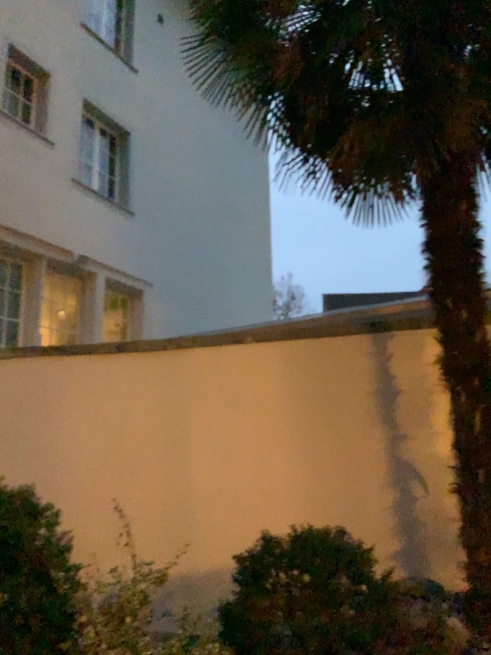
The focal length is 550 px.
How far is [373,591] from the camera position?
2367 millimetres

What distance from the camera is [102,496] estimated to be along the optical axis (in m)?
4.31

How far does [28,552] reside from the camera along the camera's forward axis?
205cm

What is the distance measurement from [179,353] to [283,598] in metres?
2.42

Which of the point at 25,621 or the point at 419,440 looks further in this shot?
the point at 419,440

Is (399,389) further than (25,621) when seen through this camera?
Yes

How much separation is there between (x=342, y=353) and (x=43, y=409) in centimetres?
257

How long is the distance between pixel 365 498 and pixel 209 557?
3.90ft

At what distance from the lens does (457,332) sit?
10.6 feet

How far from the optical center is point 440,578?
3.53m

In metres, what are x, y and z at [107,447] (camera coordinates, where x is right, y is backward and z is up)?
(-1.11, -4.45, -1.03)

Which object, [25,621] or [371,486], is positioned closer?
[25,621]

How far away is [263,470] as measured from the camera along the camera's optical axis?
4.09m

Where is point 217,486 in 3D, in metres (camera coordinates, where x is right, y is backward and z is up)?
(-0.20, -4.14, -1.25)

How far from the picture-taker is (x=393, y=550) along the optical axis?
3.66 meters

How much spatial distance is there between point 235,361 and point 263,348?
250 mm

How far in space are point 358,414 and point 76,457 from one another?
7.51ft

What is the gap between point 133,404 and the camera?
4512mm

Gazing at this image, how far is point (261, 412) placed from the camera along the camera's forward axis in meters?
4.21

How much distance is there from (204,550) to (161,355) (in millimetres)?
1531

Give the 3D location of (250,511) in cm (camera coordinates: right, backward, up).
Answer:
(5, -400, -140)
